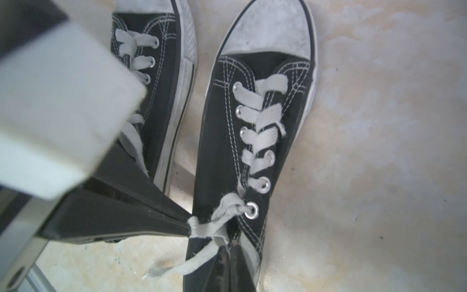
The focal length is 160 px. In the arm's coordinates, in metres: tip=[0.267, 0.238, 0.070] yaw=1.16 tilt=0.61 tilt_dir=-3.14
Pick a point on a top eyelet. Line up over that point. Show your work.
Top eyelet: at (251, 209)
Spot straight below the gripper: (236, 236)
Offset right in the image ≈ 0.010 m
Offset up in the image ≈ 0.017 m
Image right, in the arm's axes = (cos(yaw), sin(yaw)) = (cos(1.16), sin(1.16)) = (0.399, 0.917)
Image up, in the arm's axes = (-sin(yaw), cos(yaw)) = (-0.917, 0.399)
Move = offset right · image right + offset up · image up = 0.010 · (0.399, 0.917) + 0.017 · (-0.917, 0.399) = (-0.012, 0.016) m
New position = tip + move = (0.267, 0.238) + (-0.012, 0.016) = (0.255, 0.254) m
Length of the move = √((-0.012)² + 0.016²) = 0.02000 m
Lined up before moving (within 0.02 m)? 0.02000 ≥ 0.02, so no
